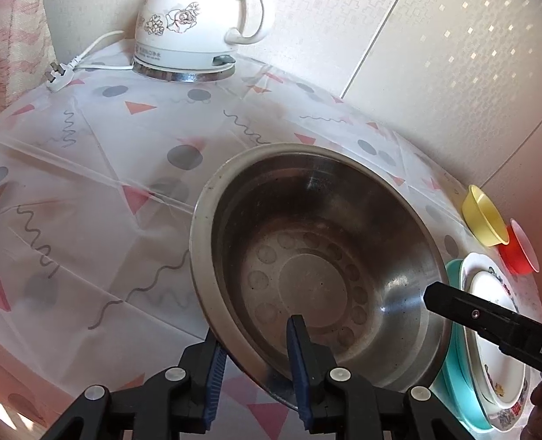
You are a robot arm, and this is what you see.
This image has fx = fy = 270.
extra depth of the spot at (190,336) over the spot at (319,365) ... 5 cm
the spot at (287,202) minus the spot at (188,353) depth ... 11 cm
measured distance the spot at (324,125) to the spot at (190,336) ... 30 cm
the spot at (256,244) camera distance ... 18 cm
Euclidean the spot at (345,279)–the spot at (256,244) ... 7 cm
